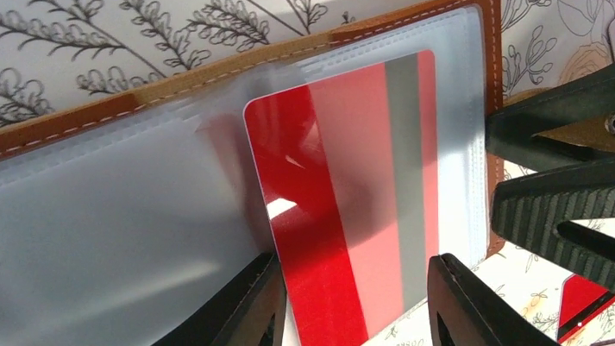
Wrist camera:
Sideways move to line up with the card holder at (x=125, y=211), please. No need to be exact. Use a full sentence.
With respect to the gripper tips, the lateral displacement of the card holder at (x=125, y=211) is 5 centimeters to the left.
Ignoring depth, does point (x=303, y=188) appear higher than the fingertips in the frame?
Yes.
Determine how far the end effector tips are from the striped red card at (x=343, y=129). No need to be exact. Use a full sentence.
The striped red card at (x=343, y=129) sits 4 centimeters from the gripper's fingertips.
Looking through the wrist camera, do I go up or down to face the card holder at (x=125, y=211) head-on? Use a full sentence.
To be aimed dead at the card holder at (x=125, y=211), I should move in my camera view up.
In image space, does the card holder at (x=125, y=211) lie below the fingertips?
No.
